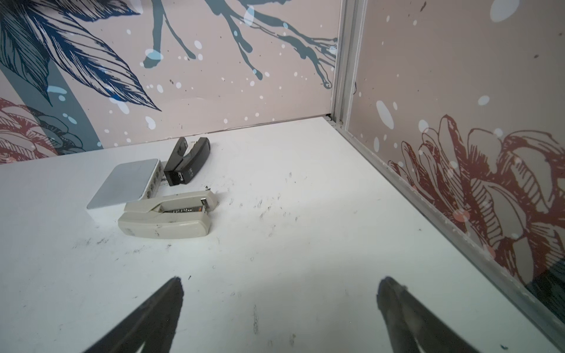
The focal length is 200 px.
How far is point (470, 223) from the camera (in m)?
0.271
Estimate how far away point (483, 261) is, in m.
0.251
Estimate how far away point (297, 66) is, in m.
0.464
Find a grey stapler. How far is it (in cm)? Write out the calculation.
Location: (167, 217)
Edge pixels: (118, 223), (207, 213)
Apparent span = √((207 − 118)² + (223 − 213)²) = 90 px
True span ≈ 10.2 cm
Distance from the camera = focal length × true span ÷ apparent span = 200 × 10.2 ÷ 90 = 22.7 cm
